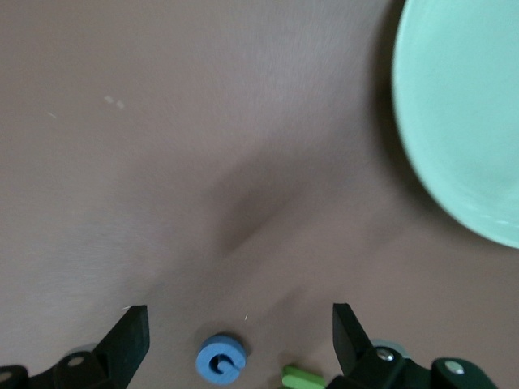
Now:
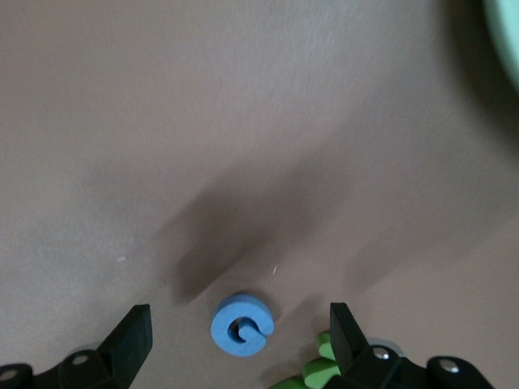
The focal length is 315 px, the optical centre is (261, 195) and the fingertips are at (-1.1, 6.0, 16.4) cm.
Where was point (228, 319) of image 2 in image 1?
[210, 355]
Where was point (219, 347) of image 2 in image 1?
[202, 376]
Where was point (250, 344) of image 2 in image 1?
[226, 375]
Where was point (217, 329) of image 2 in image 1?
[201, 362]
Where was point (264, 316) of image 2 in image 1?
[238, 354]
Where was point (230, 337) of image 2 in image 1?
[211, 369]
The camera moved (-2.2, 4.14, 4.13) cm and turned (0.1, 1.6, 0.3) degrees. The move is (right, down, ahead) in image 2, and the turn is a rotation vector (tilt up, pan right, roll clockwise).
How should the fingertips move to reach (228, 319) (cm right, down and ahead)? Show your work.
Match in image 1: (210, 355)
Lens distortion: small
Without the rotation = (210, 355) rotated by (-0.1, -1.6, -0.3) degrees = (202, 357)
Parallax in y = 357 − 319 = 38 px
Pixels from centre = 357 − 195 = 162 px
Depth = (focal length × move down − pixels from centre × move ahead) / parallax = (315 × 4.14 − 162 × 4.13) / 38 = (1304.1 − 669.06) / 38 = 635.04 / 38 = 16.7 cm
Right of the camera = (x − centre x) × depth / focal length = (228 − 261) × 16.7 / 315 = -1.7 cm
Down from the camera = (y − centre y) × depth / focal length = (319 − 195) × 16.7 / 315 = 6.6 cm
From the fingertips = (right, down, depth) − fingertips = (-1.7, 6.6, 16.7) − (-1.1, 6.0, 16.4) = (-0.6, 0.6, 0.3) cm
If I closed now, would that point be between the fingertips? yes
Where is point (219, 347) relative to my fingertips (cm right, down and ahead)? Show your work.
Match in image 1: (202, 376)
Lens distortion: small
Without the rotation = (202, 376) rotated by (-0.1, -1.6, -0.3) degrees = (194, 378)
Parallax in y = 378 − 347 = 31 px
Pixels from centre = 378 − 195 = 183 px
Depth = (focal length × move down − pixels from centre × move ahead) / parallax = (315 × 4.14 − 183 × 4.13) / 31 = (1304.1 − 755.79) / 31 = 548.31 / 31 = 17.7 cm
Right of the camera = (x − centre x) × depth / focal length = (219 − 261) × 17.7 / 315 = -2.4 cm
Down from the camera = (y − centre y) × depth / focal length = (347 − 195) × 17.7 / 315 = 8.5 cm
From the fingertips = (right, down, depth) − fingertips = (-2.4, 8.5, 17.7) − (-1.1, 6.0, 16.4) = (-1.3, 2.5, 1.3) cm
If I closed now, would that point be between the fingertips? no
